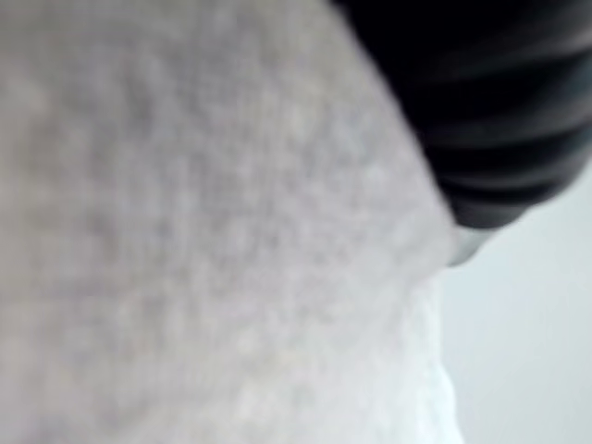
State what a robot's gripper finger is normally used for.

Grasping and holding objects

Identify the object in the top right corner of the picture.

It is a black, ridged part that looks like one of the gripper's fingers.

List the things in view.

Blurry grey fabric-like surface, black ridged gripper part, pale plain background

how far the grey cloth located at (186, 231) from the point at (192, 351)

0.040 m.

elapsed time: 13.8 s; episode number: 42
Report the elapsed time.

13.8 s

